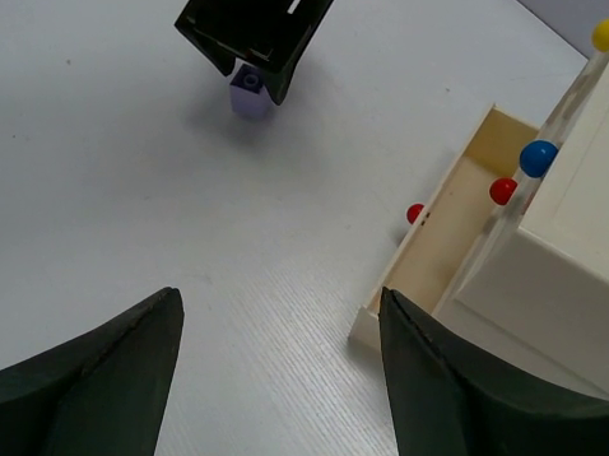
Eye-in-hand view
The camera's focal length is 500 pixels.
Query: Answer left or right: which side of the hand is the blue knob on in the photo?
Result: right
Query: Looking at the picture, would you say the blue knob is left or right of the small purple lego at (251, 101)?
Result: right
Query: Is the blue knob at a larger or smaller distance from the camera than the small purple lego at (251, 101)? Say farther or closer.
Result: closer
